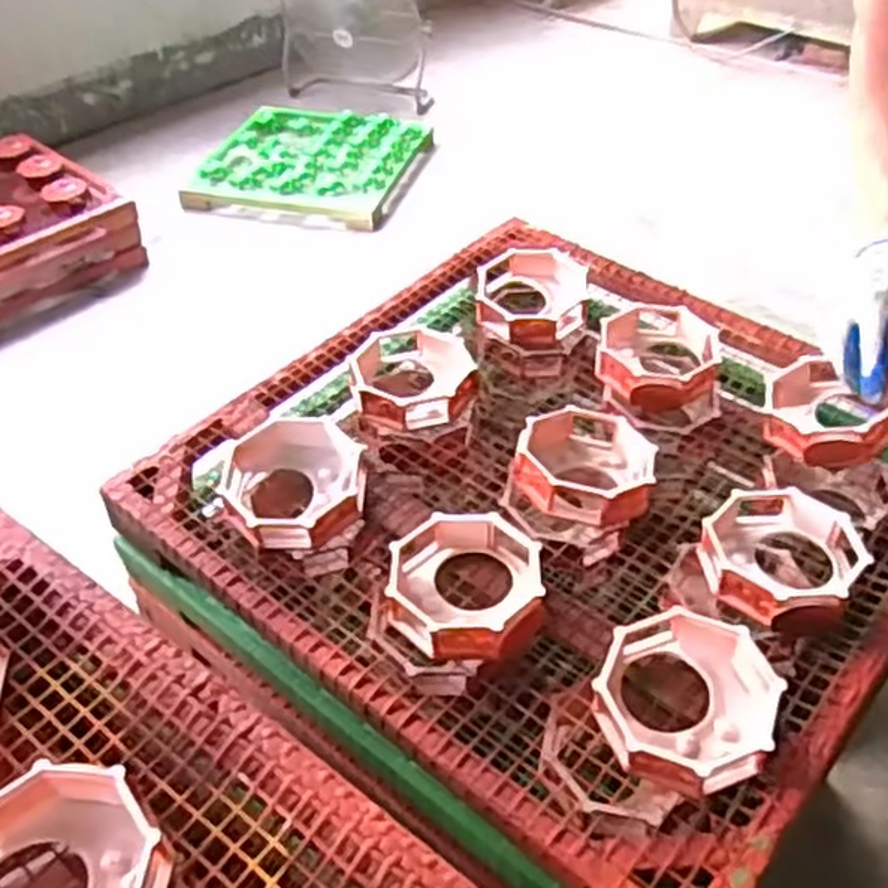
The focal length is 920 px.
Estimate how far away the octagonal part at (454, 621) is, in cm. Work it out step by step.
Edge pixels: (384, 591), (546, 591)
True span ≈ 12.7 cm
Apparent span = 546 − 384 = 162 px
Depth = focal length × true span / apparent span = 920 × 12.7 / 162 = 72.1 cm
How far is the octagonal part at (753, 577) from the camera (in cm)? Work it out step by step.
Edge pixels: (697, 558), (873, 558)
True span ≈ 14.1 cm
Apparent span = 873 − 697 = 176 px
Depth = focal length × true span / apparent span = 920 × 14.1 / 176 = 73.7 cm
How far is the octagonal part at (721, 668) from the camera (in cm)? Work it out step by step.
Edge pixels: (591, 688), (787, 688)
True span ≈ 13.6 cm
Apparent span = 787 − 591 = 196 px
Depth = focal length × true span / apparent span = 920 × 13.6 / 196 = 63.8 cm
